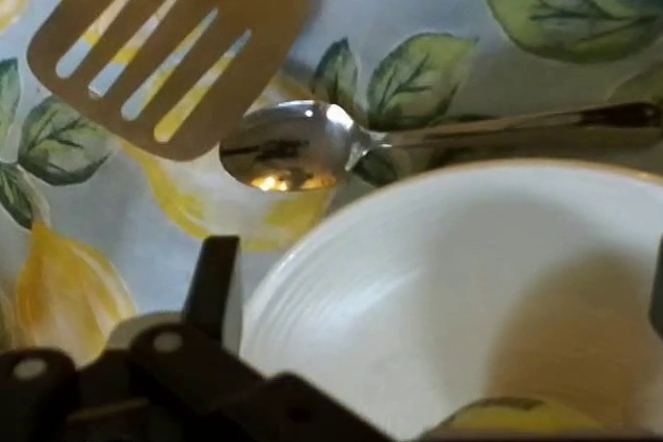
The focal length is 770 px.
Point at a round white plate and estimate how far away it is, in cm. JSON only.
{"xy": [454, 297], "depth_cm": 23.7}
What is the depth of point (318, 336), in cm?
25.3
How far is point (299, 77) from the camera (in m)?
0.253
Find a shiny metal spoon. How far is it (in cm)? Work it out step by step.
Pixel: (295, 147)
Edge pixels: (219, 153), (660, 109)
Span in pixels = sqrt((660 - 219)**2 + (153 - 109)**2) = 443 px
Actual span ~ 13.0 cm
Depth = focal length * actual span / span in pixels = 770 * 13.0 / 443 = 22.6 cm
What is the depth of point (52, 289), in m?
0.320
